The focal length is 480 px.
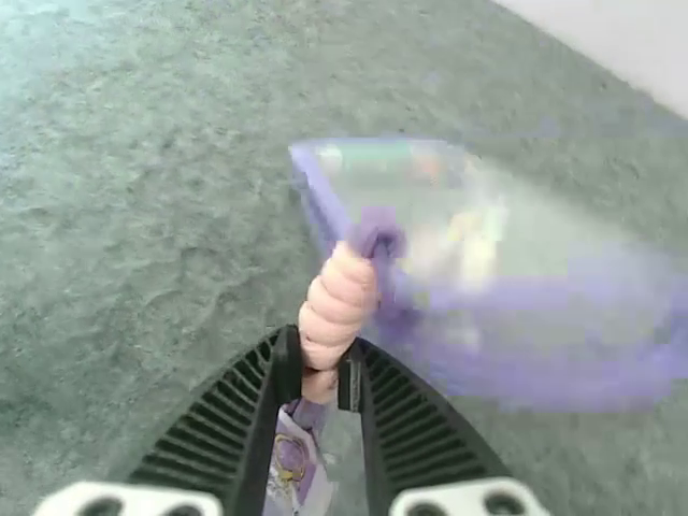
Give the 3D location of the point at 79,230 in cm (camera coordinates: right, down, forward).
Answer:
(-15.6, -1.6, 27.5)

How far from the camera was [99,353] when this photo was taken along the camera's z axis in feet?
0.81

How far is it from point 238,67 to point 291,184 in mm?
108

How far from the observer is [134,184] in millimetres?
295

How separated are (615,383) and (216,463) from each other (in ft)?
0.92

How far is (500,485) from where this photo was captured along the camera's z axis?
75 millimetres

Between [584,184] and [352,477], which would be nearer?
[352,477]

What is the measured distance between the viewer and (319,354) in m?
0.12

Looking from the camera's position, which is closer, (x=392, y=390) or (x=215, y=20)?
(x=392, y=390)

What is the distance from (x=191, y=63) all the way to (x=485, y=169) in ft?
0.73

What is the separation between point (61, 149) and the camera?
29.7 centimetres

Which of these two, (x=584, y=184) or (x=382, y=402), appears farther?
(x=584, y=184)

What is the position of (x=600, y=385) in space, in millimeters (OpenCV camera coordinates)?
(147, 76, 291)

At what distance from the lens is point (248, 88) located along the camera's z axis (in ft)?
1.14

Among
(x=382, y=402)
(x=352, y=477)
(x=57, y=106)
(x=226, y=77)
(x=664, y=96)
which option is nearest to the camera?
(x=382, y=402)

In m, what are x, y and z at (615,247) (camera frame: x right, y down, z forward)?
(0.182, -0.008, 0.340)

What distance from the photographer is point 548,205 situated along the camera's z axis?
0.35 metres

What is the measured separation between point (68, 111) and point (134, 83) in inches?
1.82

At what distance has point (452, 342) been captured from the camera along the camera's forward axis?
274mm

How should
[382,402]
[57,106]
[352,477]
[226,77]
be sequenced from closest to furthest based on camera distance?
[382,402], [352,477], [57,106], [226,77]

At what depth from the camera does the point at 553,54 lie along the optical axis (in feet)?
1.41

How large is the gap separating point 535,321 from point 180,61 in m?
0.29

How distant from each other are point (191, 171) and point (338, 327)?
0.23 m
